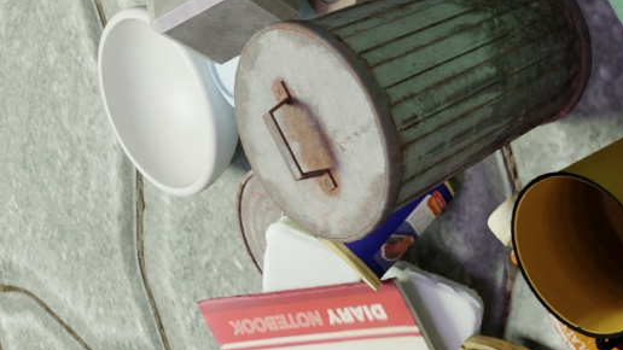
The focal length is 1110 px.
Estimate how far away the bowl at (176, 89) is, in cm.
100.3
